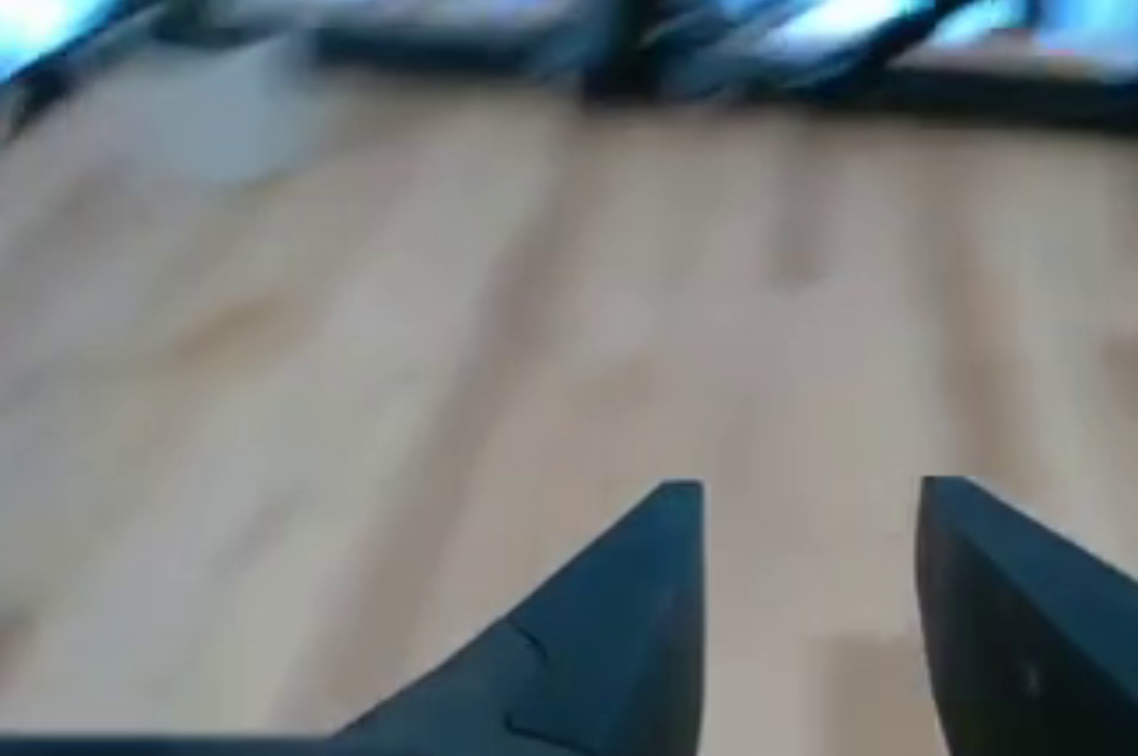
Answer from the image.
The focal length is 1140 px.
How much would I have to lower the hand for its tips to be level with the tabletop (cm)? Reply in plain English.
The drop is 23.9 cm.
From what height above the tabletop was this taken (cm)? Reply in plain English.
It's 31.6 cm up.
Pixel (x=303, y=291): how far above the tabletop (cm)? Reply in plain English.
Its height is 0.0 cm.
